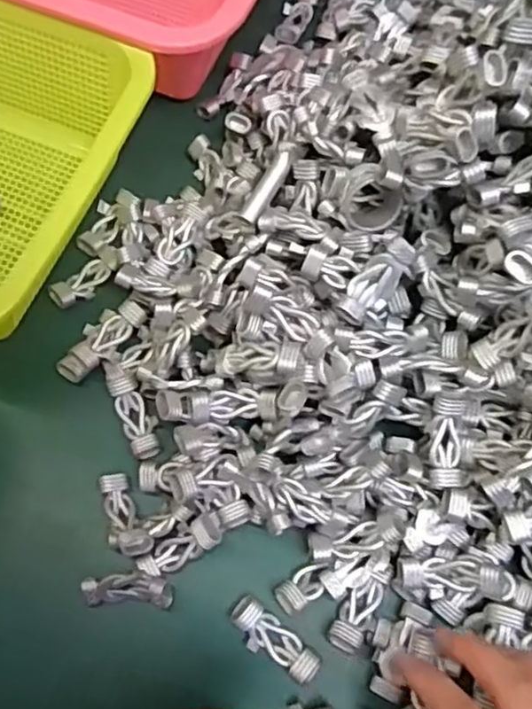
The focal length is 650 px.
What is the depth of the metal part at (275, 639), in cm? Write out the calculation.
Opposite edges: (233, 607), (314, 678)
Actual size ≈ 5.0 cm
Size in the image = √((314 - 233)² + (678 - 607)²) = 108 px
Depth = focal length × actual size / size in the image = 650 × 5.0 / 108 = 30.1 cm
